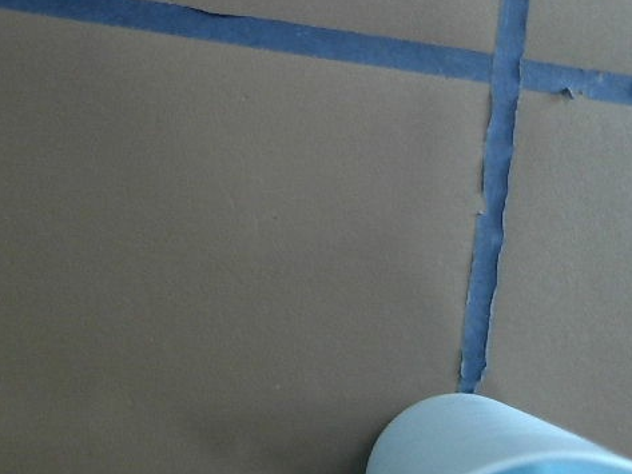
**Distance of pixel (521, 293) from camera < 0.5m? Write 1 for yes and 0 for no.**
1

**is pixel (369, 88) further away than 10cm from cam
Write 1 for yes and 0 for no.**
1

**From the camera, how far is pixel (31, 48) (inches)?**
7.2in.

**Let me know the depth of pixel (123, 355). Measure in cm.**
18.7cm.

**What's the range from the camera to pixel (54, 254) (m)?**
0.185m.

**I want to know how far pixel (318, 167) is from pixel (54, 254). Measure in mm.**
85mm.

